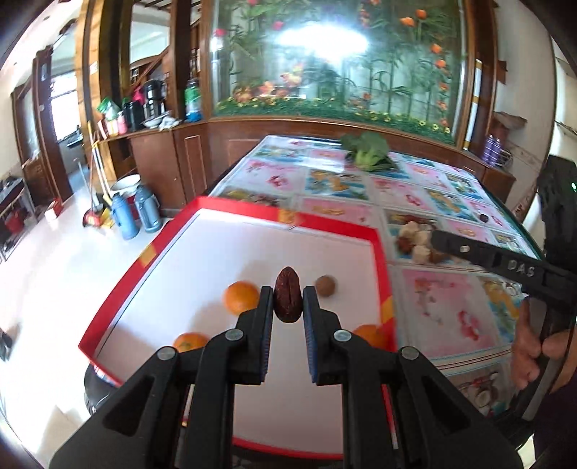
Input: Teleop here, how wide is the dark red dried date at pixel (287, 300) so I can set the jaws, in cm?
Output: About 1.4 centimeters
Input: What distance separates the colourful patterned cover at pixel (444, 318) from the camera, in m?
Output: About 0.190 meters
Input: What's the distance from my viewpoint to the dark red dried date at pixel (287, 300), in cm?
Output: About 10.4 centimeters
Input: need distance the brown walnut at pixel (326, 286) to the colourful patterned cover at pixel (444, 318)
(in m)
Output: About 0.146 meters
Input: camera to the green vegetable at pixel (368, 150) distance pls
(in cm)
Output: About 46.7 centimeters
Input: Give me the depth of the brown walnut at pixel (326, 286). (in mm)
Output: About 206 millimeters
